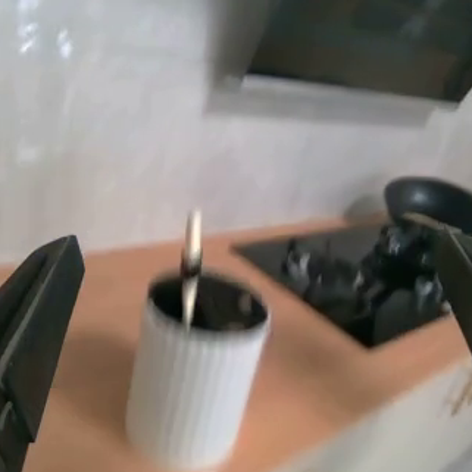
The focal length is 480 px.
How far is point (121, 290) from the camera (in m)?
0.844
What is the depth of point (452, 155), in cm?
157.6
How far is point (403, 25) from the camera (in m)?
0.932
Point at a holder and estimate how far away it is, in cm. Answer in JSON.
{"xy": [194, 385], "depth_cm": 49.6}
